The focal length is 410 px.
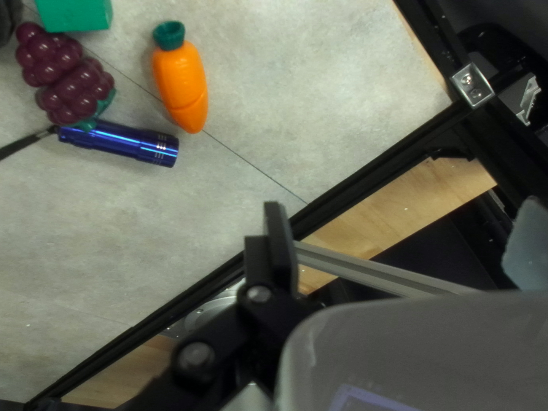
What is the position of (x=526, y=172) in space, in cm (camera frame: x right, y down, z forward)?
(18.1, -2.4, 30.6)

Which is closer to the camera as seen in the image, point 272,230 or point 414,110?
point 272,230

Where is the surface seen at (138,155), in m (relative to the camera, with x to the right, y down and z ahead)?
(-0.107, -0.039, 0.317)

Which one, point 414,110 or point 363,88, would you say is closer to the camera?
point 363,88

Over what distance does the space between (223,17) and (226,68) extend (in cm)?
3.7

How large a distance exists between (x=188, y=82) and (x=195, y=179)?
120mm

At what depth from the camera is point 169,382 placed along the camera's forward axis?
91 mm

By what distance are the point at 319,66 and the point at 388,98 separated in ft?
0.239

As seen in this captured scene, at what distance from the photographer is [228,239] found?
17.52 inches

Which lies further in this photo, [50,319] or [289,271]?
[50,319]

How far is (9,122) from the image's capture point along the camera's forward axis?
0.297 m

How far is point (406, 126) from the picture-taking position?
0.375m

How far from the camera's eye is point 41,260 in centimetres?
41.5

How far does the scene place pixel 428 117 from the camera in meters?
0.372

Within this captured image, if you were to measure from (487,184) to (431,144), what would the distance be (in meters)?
0.137

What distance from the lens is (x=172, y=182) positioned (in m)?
0.371

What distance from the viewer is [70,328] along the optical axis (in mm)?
519
